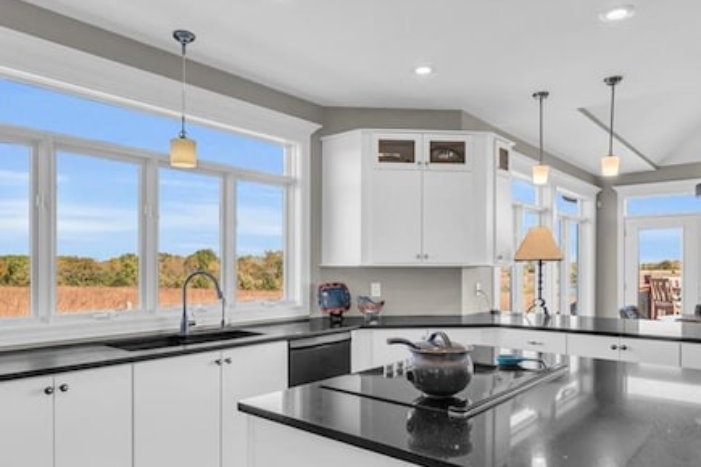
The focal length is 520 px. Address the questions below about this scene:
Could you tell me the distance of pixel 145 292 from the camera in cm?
326

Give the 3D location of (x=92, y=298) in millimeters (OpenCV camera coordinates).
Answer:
(-1474, 383, 3019)

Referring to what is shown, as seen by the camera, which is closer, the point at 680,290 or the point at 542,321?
the point at 542,321

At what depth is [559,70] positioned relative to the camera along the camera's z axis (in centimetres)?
362

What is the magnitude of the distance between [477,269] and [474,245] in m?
0.58

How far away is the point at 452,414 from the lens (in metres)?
1.44

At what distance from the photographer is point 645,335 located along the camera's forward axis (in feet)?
10.2

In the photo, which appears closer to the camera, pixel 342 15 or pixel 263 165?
pixel 342 15

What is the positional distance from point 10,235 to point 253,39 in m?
1.72

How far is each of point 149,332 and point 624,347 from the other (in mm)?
2992

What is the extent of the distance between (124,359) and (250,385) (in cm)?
78

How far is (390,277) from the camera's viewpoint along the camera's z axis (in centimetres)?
448

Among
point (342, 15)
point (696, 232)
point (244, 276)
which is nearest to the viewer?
point (342, 15)

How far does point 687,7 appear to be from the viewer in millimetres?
2687

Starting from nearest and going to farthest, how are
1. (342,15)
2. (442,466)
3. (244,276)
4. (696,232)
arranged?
1. (442,466)
2. (342,15)
3. (244,276)
4. (696,232)

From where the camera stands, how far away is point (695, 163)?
6867 millimetres

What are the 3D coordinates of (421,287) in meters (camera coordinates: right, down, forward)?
(0.63, 0.49, 4.52)

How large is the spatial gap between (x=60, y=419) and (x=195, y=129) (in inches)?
82.0

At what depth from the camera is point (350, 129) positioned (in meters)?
4.50

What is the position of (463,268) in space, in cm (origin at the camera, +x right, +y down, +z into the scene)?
(100, 31, 450)

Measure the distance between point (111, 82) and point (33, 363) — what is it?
163 cm

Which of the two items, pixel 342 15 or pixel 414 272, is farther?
pixel 414 272

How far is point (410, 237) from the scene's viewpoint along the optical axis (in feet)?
13.9
